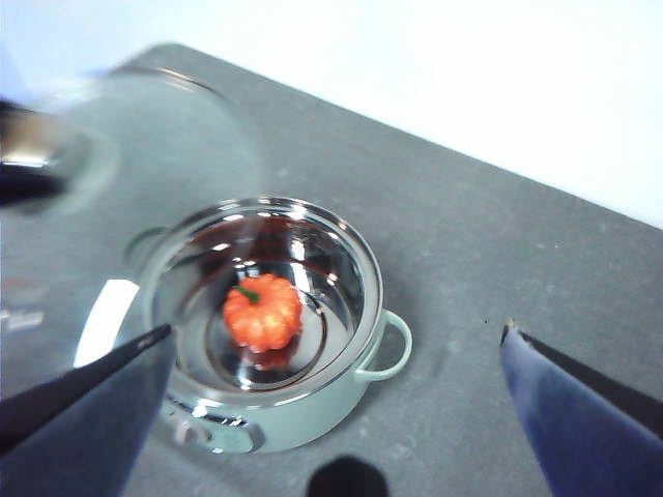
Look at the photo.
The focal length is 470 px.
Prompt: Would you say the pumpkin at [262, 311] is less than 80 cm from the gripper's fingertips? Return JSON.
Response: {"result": true}

